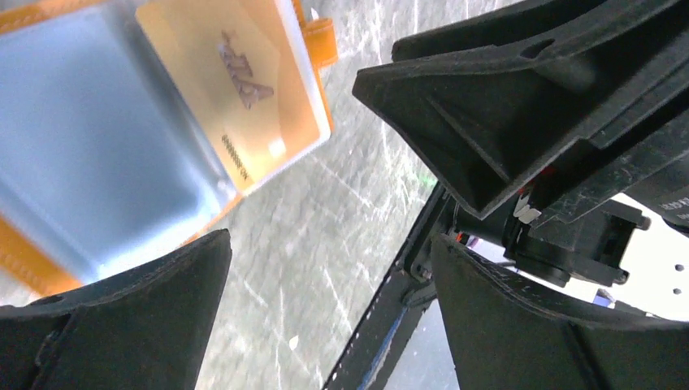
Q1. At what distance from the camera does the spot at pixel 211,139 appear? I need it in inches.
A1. About 6 in from the camera.

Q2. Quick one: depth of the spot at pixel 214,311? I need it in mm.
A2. That's 133 mm.

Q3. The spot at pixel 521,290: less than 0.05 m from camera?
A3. no

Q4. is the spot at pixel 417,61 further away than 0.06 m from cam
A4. yes

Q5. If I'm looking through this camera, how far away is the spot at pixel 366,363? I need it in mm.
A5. It's 354 mm away.

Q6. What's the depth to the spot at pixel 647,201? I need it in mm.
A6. 123 mm, roughly.

